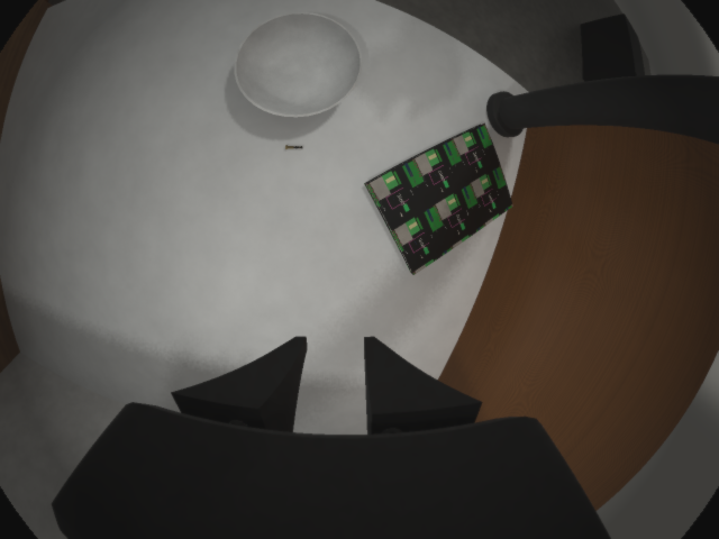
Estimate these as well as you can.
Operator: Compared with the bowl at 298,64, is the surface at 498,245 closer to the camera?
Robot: No.
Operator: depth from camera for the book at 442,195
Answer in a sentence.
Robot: The book at 442,195 appears at a camera distance of 39.0 centimeters.
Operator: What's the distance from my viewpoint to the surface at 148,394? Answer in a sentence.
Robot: The camera is separated from the surface at 148,394 by 37.9 centimeters.
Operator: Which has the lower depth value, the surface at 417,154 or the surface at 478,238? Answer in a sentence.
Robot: Measured from the camera, the closer of the surface at 417,154 and the surface at 478,238 is the surface at 417,154.
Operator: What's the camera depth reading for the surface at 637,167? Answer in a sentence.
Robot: From where the picture was taken, the surface at 637,167 is about 24.4 centimeters away.
